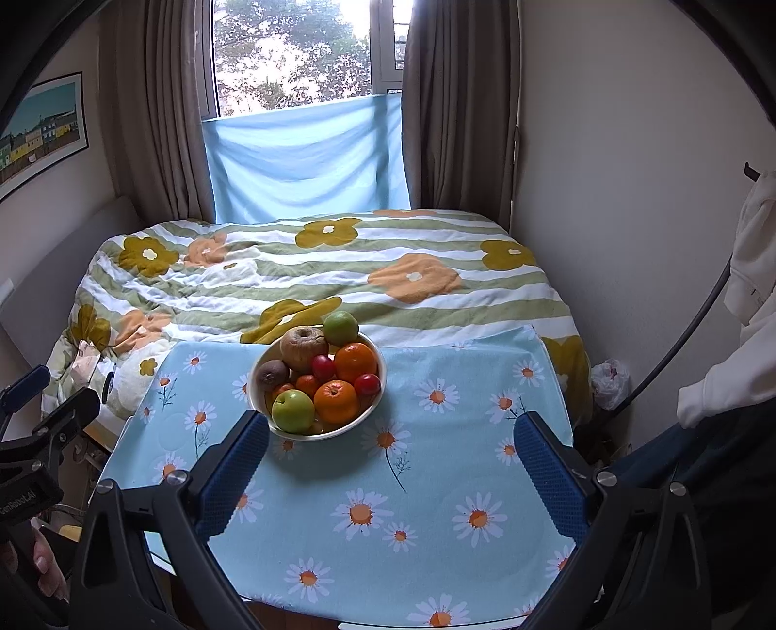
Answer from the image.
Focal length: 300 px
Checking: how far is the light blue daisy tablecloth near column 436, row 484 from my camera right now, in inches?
13 inches or so.
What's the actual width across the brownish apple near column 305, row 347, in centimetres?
Approximately 7 centimetres.
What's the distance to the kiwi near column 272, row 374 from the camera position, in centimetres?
I'd estimate 38 centimetres.
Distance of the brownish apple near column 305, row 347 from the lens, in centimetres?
40 centimetres.
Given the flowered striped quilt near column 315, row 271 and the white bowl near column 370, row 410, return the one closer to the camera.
It looks like the white bowl is nearer.
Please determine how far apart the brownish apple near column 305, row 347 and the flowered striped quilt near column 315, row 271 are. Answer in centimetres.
They're about 65 centimetres apart.
